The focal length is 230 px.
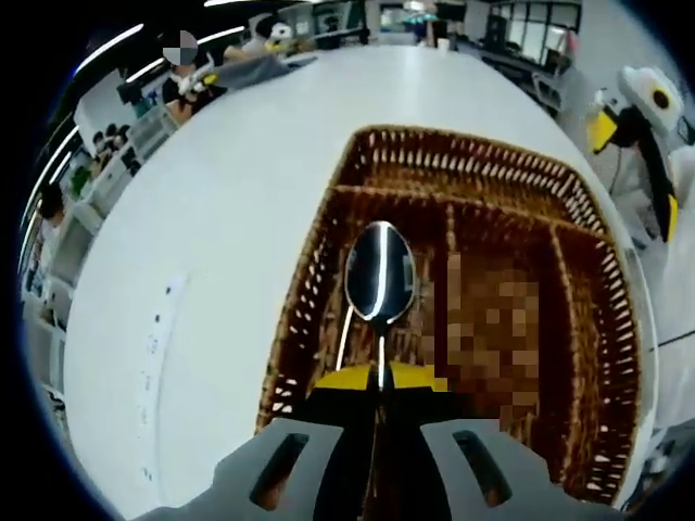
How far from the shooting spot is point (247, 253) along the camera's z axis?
0.187 meters

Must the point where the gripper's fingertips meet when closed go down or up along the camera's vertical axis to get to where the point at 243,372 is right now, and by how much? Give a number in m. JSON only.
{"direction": "down", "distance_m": 0.026}

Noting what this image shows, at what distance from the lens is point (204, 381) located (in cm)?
13.1

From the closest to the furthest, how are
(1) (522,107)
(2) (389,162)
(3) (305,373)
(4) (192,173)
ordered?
(3) (305,373) → (2) (389,162) → (4) (192,173) → (1) (522,107)

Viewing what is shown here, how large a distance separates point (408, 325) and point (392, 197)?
0.277 feet

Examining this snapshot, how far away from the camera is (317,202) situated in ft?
0.692

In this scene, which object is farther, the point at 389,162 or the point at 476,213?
the point at 389,162

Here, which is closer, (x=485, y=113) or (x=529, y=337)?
(x=529, y=337)

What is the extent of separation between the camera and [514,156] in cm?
18.2

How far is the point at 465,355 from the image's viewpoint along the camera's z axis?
0.132m

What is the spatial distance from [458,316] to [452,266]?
0.045 metres

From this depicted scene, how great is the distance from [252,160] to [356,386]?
0.311 meters

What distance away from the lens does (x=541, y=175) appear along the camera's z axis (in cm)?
18.8

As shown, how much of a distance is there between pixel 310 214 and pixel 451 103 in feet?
1.155

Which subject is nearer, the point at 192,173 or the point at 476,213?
the point at 476,213

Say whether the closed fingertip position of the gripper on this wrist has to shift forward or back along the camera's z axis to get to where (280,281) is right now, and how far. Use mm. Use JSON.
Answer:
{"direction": "forward", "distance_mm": 47}

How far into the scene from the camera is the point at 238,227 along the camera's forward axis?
8.01 inches

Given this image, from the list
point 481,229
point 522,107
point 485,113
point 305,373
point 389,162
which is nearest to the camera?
point 305,373

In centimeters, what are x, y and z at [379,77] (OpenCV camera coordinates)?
(2.2, -47.1, 42.9)

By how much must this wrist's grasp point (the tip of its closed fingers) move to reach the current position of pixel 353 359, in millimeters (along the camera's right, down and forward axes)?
(-8, 8, 12)

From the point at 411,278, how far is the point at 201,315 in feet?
0.584

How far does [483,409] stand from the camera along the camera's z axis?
113mm

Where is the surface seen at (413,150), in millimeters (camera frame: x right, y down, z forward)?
(42, -117, 206)

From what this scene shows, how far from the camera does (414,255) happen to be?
0.169m

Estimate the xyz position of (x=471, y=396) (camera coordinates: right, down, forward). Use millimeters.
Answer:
(64, 82, 119)

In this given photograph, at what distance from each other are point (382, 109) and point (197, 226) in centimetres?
32.6

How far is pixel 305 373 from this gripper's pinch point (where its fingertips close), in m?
0.042
